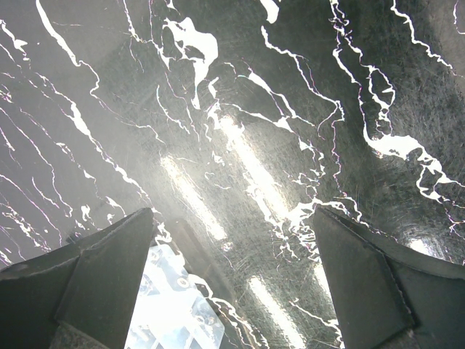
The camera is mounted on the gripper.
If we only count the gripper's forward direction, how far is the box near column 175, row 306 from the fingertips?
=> About 0.014 metres
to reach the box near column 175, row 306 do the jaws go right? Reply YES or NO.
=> NO
